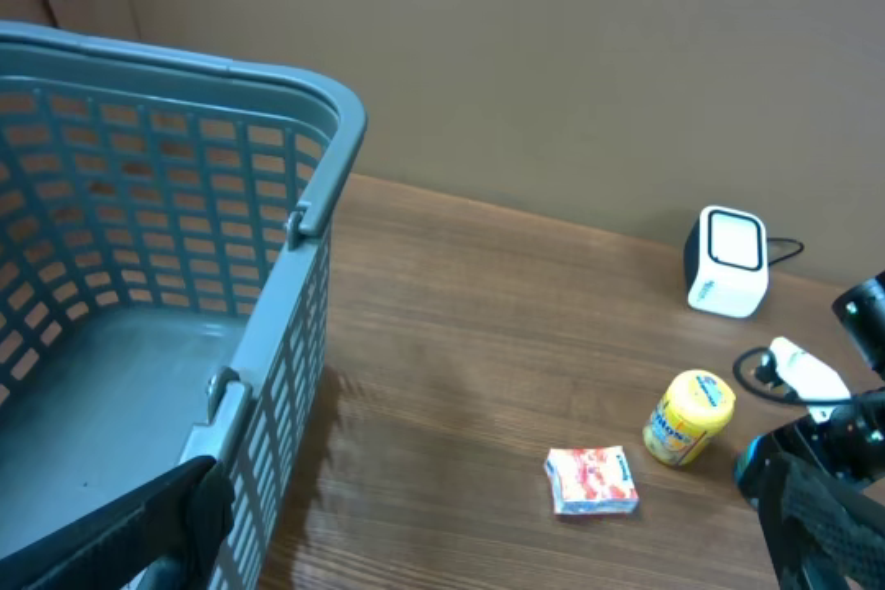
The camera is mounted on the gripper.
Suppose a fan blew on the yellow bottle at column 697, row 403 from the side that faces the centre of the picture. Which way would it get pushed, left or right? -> right
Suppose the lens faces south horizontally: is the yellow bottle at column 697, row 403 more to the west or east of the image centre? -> west
